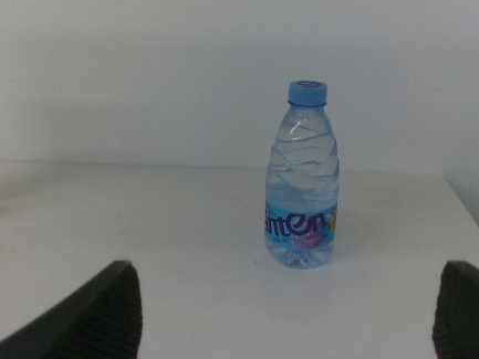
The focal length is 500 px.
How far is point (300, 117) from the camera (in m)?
0.423
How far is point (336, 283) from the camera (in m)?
0.443
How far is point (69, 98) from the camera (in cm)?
65.5
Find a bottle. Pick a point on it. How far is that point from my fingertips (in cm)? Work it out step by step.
Where the fingertips would meet: at (293, 292), depth ≈ 11.9 cm
Bottle: at (303, 167), depth ≈ 42.8 cm
Ahead = object depth − fingertip depth = 42.8 − 11.9 = 30.9 cm
Right of the fingertips ≈ 2.6 cm
Down from the fingertips ≈ -2.5 cm
Distance = √(ahead² + right² + down²) = √(30.9² + 2.6² + (-2.5)²) = 31.1 cm
